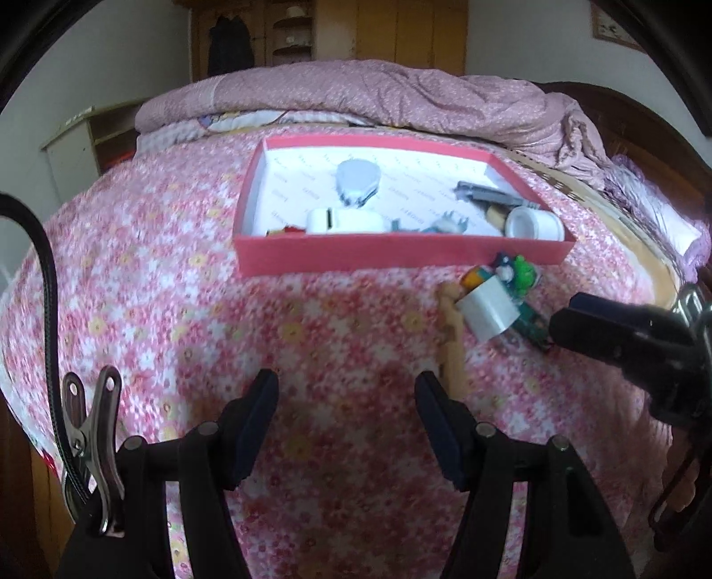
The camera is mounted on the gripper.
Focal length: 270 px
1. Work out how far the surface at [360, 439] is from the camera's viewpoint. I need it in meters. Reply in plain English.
Looking through the camera, the surface at [360, 439] is about 0.111 meters away.
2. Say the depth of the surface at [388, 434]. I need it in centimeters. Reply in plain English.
Seen from the camera, the surface at [388, 434] lies at a depth of 11.3 centimeters.
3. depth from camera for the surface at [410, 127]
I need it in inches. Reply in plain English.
The estimated depth of the surface at [410, 127] from the camera is 25.1 inches.
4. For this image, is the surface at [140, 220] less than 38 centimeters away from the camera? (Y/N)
Y
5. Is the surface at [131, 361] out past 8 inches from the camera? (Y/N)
N
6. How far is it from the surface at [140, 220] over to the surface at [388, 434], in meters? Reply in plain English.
Straight-line distance, the surface at [140, 220] to the surface at [388, 434]: 0.253 meters.
